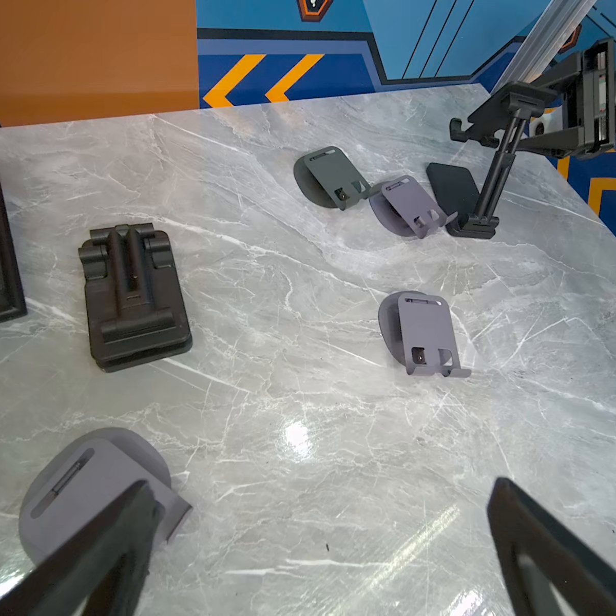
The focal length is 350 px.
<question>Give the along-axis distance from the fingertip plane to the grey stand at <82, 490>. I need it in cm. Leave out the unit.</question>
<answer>7.7</answer>
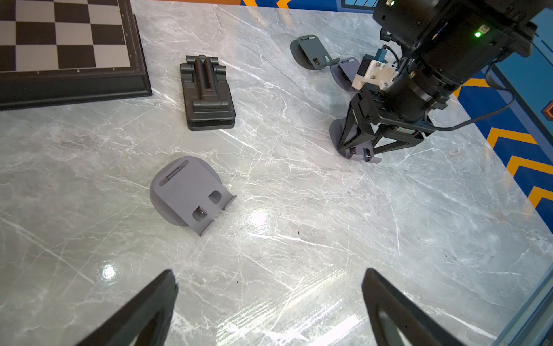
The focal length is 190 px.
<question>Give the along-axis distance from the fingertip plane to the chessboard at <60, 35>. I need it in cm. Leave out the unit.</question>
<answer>21.8</answer>
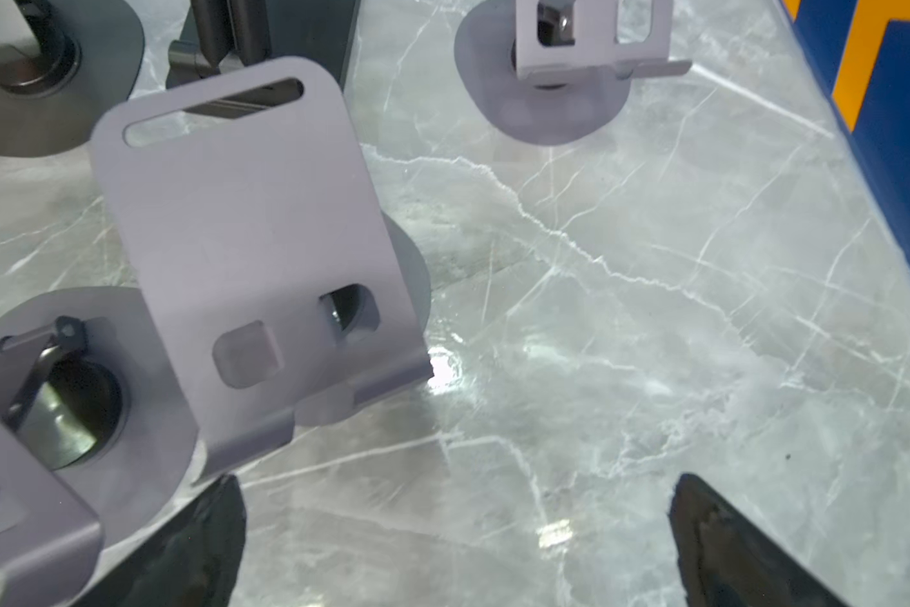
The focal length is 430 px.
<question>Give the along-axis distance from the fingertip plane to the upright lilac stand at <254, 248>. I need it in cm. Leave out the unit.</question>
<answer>3.4</answer>
